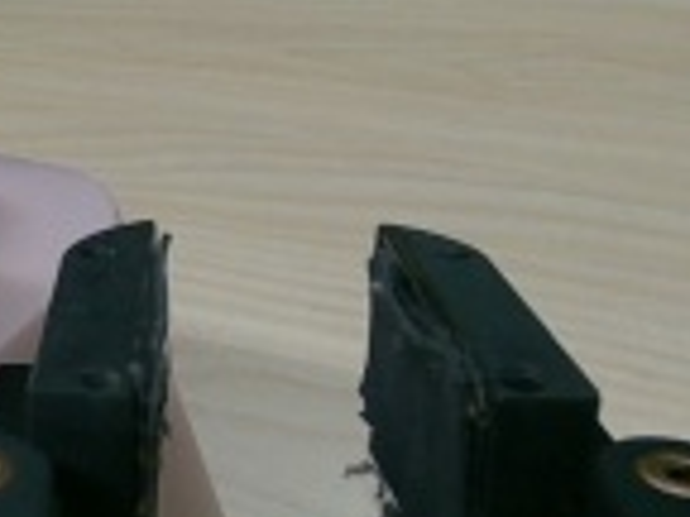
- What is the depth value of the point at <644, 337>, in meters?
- Close to 0.313 meters.
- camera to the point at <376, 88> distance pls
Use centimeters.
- I'd estimate 41.6 centimeters.
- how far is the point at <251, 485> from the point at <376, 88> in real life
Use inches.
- Straight line: 7.2 inches.
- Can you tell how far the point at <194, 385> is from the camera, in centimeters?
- About 32.0 centimeters from the camera.
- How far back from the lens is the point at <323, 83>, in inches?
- About 16.7 inches.
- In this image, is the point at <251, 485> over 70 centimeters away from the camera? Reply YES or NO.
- NO.
